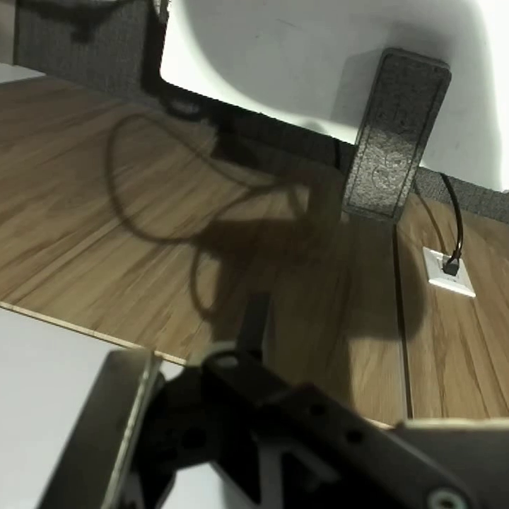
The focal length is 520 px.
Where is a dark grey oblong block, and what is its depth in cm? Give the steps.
Pixel: (411, 83)
Opposite edges: (369, 216), (420, 55)
Apparent size = √((420 - 369)² + (216 - 55)²) = 169 px
Physical size ≈ 12.9 cm
Depth = focal length · physical size / apparent size = 520 · 12.9 / 169 = 39.7 cm
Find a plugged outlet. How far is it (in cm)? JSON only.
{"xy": [455, 283], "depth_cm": 90.9}
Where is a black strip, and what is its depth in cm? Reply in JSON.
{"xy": [399, 287], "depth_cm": 82.9}
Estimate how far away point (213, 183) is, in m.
1.00
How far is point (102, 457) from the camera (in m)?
0.09
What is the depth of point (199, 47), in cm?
39.8
